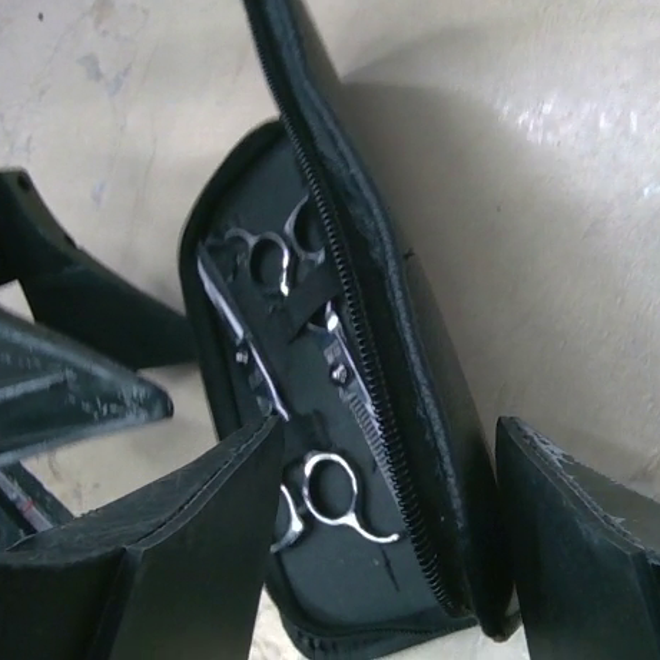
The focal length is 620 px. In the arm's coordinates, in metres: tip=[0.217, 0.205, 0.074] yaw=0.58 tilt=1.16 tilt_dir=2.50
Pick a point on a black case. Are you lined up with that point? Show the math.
Black case: at (371, 597)
Going straight down, the gripper lands at: (385, 436)
Error right in the image ≈ -0.054 m
Error up in the image ≈ -0.052 m
Image right, in the arm's axes = (cos(yaw), sin(yaw)) = (cos(0.58), sin(0.58)) = (0.836, 0.548)
Image up, in the arm's axes = (-sin(yaw), cos(yaw)) = (-0.548, 0.836)
Move = error right × image right + error up × image up = -0.054 × (0.836, 0.548) + (-0.052) × (-0.548, 0.836) = (-0.017, -0.073) m
Goal = tip + move = (0.217, 0.205) + (-0.017, -0.073) = (0.200, 0.132) m
Length of the move = √((-0.017)² + (-0.073)²) = 0.075 m
Lined up (within 0.02 m)? 0.075 ≥ 0.02, so no
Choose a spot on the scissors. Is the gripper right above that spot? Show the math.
Scissors: at (321, 457)
Going straight down, the gripper lands at: (385, 436)
Error right in the image ≈ -0.071 m
Error up in the image ≈ -0.004 m
Image right, in the arm's axes = (cos(yaw), sin(yaw)) = (cos(0.58), sin(0.58)) = (0.836, 0.548)
Image up, in the arm's axes = (-sin(yaw), cos(yaw)) = (-0.548, 0.836)
Move = error right × image right + error up × image up = -0.071 × (0.836, 0.548) + (-0.004) × (-0.548, 0.836) = (-0.057, -0.042) m
Goal = tip + move = (0.217, 0.205) + (-0.057, -0.042) = (0.160, 0.163) m
Length of the move = √((-0.057)² + (-0.042)²) = 0.071 m
Lined up (within 0.02 m)? 0.071 ≥ 0.02, so no
